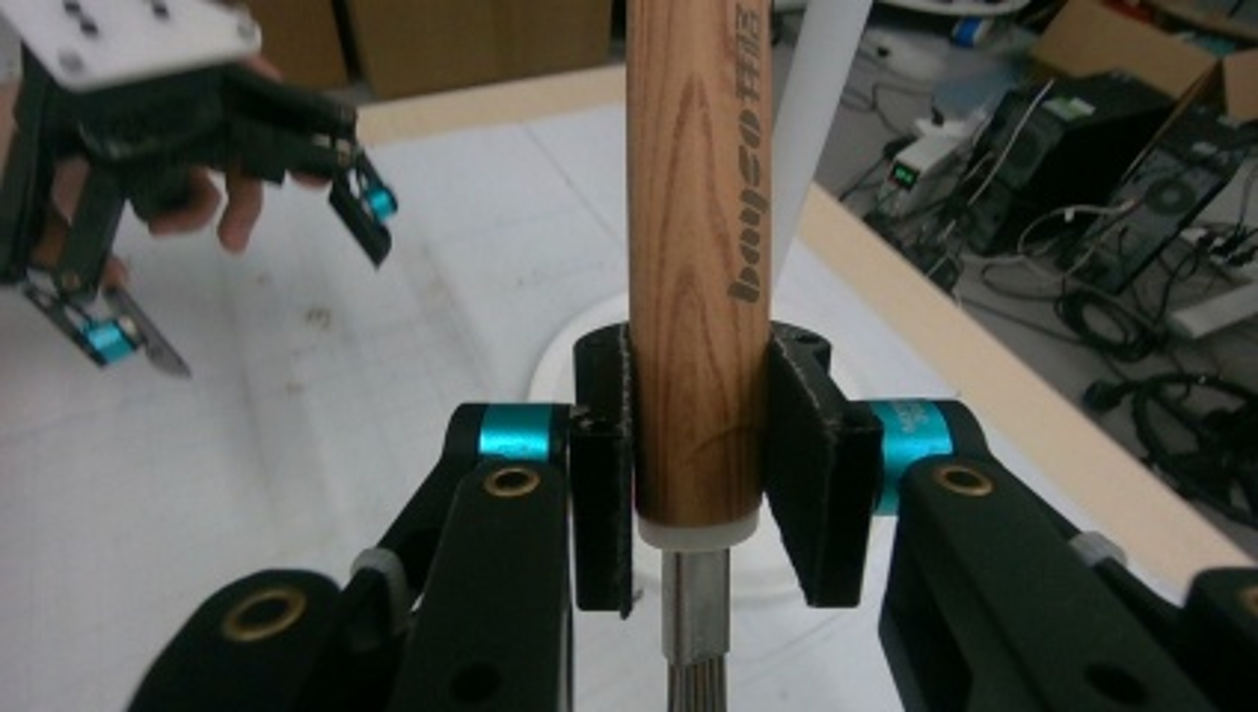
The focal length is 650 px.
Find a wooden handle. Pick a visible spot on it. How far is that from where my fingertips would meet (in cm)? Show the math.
Where the fingertips would meet: pixel (679, 392), depth ≈ 11.2 cm
Wooden handle: pixel (701, 90), depth ≈ 8.5 cm
Forward = object depth - fingertip depth = 8.5 - 11.2 = -2.7 cm
Right of the fingertips ≈ 0.1 cm
Down from the fingertips ≈ -4.2 cm
Total distance = sqrt(forward^2 + right^2 + down^2) = sqrt((-2.7)^2 + 0.1^2 + (-4.2)^2) = 5.0 cm
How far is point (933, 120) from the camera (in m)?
1.997
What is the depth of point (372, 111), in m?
0.581
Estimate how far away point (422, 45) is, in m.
1.708
